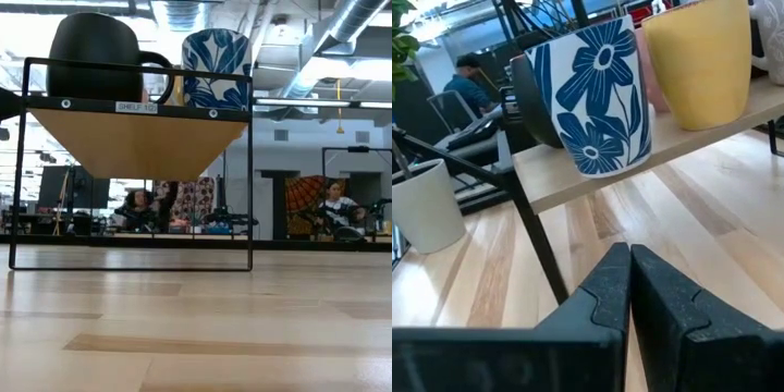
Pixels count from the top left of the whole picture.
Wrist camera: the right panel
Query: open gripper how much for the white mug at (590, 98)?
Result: Looks like 0.075 meters.
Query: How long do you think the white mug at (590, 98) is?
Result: Estimated 0.108 meters.
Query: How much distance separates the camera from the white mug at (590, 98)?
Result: Approximately 0.258 meters.
